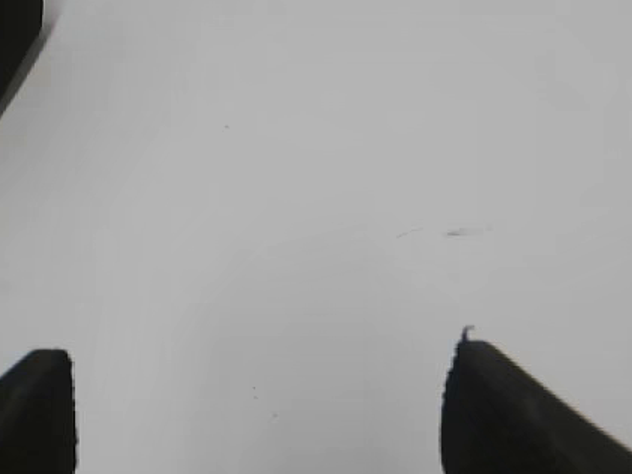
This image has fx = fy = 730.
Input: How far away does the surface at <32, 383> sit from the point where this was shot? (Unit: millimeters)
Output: It's about 99 millimeters away.
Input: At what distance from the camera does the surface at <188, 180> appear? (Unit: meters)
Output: 0.354 meters or so.
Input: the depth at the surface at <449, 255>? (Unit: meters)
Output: It's 0.341 meters away.
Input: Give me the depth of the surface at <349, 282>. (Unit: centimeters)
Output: Estimated at 33.0 centimeters.
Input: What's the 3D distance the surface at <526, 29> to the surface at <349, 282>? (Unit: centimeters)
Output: That's roughly 19.3 centimeters.
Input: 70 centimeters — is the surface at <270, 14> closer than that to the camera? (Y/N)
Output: Y
